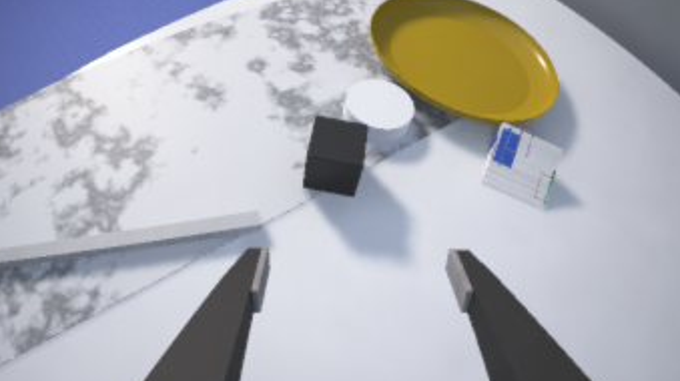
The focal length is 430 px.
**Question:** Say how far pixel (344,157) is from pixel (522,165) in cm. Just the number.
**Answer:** 14.7

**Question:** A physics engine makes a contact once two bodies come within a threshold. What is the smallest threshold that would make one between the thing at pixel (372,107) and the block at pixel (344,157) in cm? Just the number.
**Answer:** 1.9

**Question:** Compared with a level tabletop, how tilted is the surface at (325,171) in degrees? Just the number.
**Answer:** 89

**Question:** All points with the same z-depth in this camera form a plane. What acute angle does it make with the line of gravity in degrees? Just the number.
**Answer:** 56

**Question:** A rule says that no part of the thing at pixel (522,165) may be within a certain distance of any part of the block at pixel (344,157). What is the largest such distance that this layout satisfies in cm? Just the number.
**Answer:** 9.4

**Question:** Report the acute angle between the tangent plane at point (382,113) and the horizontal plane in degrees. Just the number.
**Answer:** 0

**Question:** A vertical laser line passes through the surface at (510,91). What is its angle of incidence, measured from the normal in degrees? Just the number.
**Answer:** 0

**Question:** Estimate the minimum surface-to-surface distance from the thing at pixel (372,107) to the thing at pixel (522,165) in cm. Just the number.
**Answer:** 6.7

